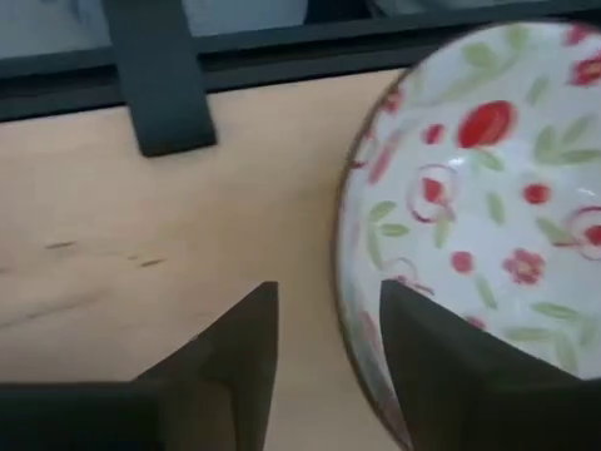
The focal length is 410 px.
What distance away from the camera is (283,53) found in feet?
0.48

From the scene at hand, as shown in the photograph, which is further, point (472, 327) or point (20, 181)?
point (20, 181)

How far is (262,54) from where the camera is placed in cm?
14.3

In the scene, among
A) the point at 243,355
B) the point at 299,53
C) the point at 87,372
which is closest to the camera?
the point at 243,355

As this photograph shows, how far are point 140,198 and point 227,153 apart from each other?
0.105ft

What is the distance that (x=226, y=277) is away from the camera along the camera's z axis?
0.14 meters

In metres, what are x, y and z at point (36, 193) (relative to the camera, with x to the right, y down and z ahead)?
(-0.083, -0.010, 0.126)

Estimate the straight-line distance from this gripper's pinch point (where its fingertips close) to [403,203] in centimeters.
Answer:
3.8

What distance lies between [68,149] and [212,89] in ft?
0.17

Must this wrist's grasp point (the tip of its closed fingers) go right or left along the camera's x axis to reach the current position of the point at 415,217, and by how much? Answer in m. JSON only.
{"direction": "right", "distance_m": 0.026}

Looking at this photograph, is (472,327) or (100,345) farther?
(100,345)

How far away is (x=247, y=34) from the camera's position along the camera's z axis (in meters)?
0.14

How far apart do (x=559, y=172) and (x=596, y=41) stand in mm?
39

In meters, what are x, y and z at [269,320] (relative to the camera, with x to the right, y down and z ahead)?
(-0.006, 0.020, 0.085)

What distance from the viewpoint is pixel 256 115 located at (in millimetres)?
141

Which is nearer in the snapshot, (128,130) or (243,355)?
(243,355)

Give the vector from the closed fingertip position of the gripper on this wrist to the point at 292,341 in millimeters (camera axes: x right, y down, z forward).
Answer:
(-12, 20, 28)

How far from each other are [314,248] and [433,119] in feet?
0.18

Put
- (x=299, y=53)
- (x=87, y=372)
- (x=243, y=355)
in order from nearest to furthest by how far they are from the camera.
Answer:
(x=243, y=355), (x=87, y=372), (x=299, y=53)

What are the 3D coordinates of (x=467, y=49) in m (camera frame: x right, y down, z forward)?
(0.045, -0.047, 0.109)

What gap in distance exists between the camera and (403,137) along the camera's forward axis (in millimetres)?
119

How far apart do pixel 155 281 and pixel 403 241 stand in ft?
0.26

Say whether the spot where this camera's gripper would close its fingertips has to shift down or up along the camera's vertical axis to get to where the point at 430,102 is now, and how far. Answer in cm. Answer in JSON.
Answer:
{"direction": "up", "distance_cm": 5.5}

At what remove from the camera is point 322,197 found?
0.14m

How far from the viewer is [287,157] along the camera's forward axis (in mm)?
142

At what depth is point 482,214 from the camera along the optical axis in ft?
0.44

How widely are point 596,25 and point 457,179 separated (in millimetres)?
111
